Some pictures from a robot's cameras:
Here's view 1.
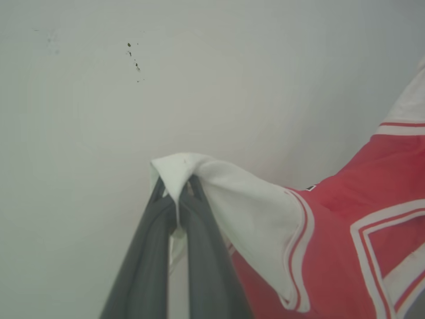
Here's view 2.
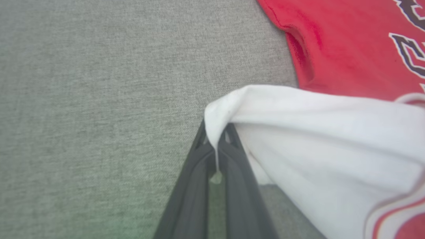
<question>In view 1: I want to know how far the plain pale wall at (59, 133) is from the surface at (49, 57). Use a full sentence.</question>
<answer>Measured in 3D, the distance from the plain pale wall at (59, 133) to the surface at (49, 57) is 91 mm.</answer>
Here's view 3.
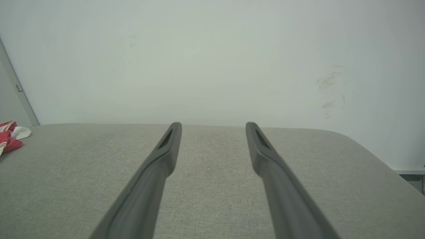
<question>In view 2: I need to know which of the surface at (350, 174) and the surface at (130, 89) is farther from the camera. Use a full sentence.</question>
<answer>In terms of distance to the camera, between the surface at (350, 174) and the surface at (130, 89) the larger belongs to the surface at (130, 89).</answer>
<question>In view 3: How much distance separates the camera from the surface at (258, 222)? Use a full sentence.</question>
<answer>The range from the camera to the surface at (258, 222) is 225 mm.</answer>
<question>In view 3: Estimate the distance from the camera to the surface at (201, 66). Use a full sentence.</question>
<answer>Along the camera's viewing axis, the surface at (201, 66) is 618 mm out.</answer>
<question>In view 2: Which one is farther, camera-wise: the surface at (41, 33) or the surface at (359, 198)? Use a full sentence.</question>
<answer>Ranking the surface at (41, 33) and the surface at (359, 198) by depth, the farther comes out as the surface at (41, 33).</answer>
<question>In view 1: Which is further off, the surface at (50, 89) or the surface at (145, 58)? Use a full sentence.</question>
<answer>When the surface at (50, 89) and the surface at (145, 58) are compared by camera distance, the farther is the surface at (145, 58).</answer>
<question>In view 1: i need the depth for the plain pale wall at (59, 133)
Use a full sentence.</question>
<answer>The camera sees the plain pale wall at (59, 133) at a depth of 254 mm.</answer>
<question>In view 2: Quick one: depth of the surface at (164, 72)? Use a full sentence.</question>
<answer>In camera coordinates, the surface at (164, 72) has a depth of 127 mm.</answer>
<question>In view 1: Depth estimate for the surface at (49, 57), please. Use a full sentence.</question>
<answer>The camera's distance to the surface at (49, 57) comes out to 226 mm.</answer>
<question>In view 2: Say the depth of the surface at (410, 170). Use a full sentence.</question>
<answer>The depth of the surface at (410, 170) is 96 mm.</answer>
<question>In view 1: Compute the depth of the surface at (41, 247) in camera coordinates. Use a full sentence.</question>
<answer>The surface at (41, 247) lies at roughly 288 mm from the camera.</answer>
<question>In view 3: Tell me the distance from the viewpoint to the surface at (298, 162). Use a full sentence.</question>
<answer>The surface at (298, 162) appears at a camera distance of 339 mm.</answer>
